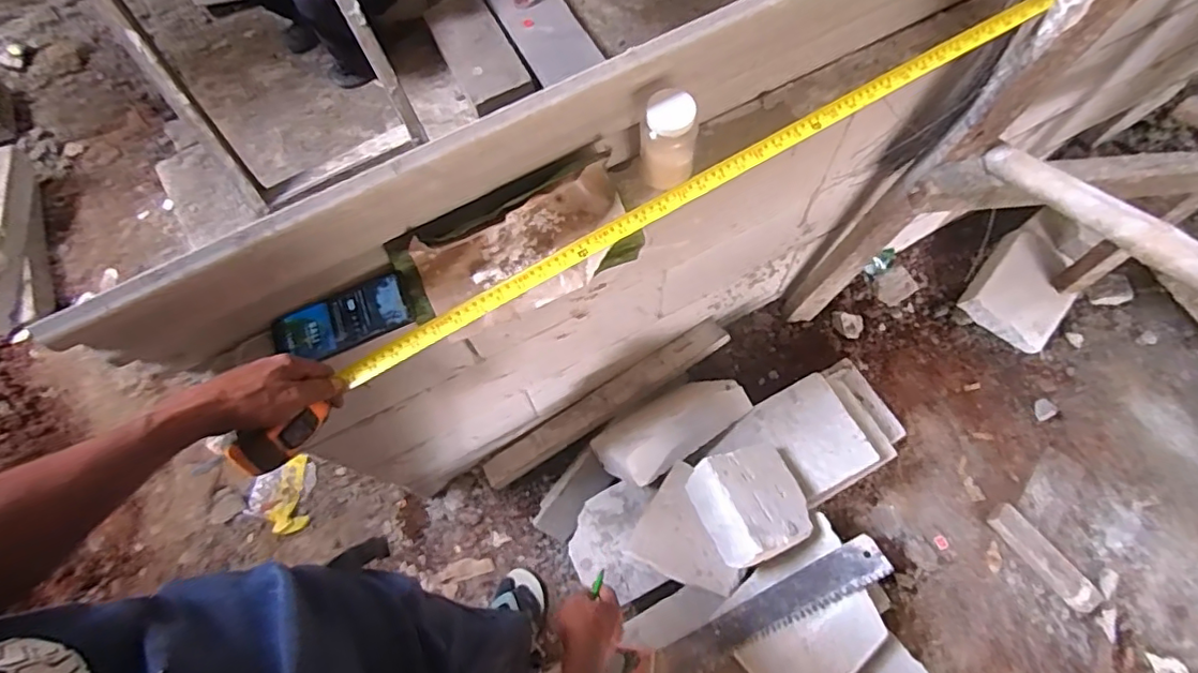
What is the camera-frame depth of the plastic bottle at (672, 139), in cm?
69.4
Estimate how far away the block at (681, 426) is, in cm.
115.7
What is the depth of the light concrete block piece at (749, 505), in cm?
100.5
